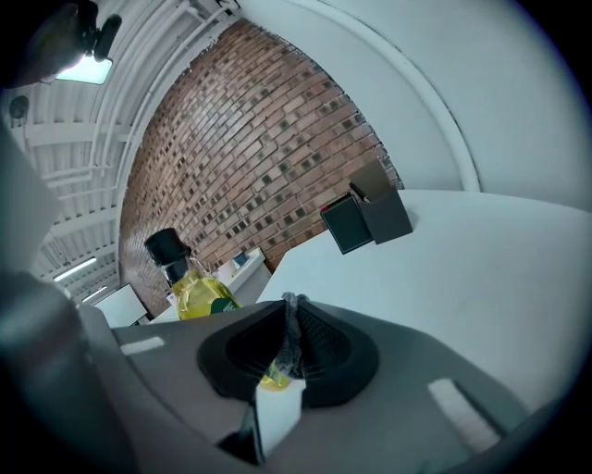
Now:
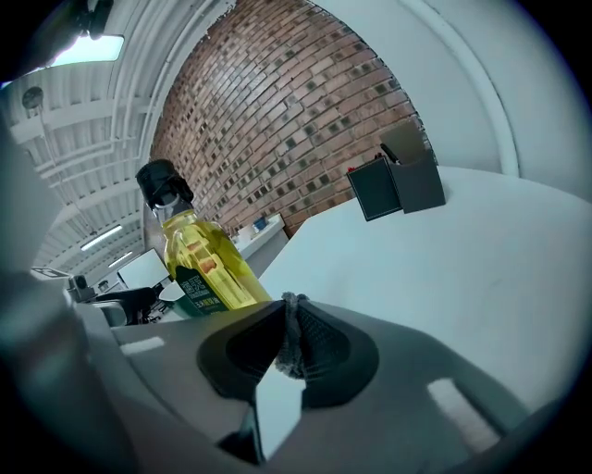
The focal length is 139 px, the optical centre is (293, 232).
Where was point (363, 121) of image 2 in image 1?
[332, 156]
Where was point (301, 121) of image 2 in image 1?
[275, 159]
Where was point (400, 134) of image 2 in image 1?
[367, 173]
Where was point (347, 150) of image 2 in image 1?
[319, 184]
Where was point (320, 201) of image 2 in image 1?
[298, 233]
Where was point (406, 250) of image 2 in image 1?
[380, 282]
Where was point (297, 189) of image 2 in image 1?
[275, 223]
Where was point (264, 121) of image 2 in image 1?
[240, 159]
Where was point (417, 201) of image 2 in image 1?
[387, 232]
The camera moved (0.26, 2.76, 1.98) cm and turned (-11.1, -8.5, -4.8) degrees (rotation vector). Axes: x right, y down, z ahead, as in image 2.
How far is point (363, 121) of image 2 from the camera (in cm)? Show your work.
Same point in image 1: (332, 156)
Lens distortion: too large to triangulate
Estimated depth: about 45.8 cm
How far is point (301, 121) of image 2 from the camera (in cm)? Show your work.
Same point in image 1: (275, 159)
Lens distortion: too large to triangulate
Estimated depth: about 55.2 cm
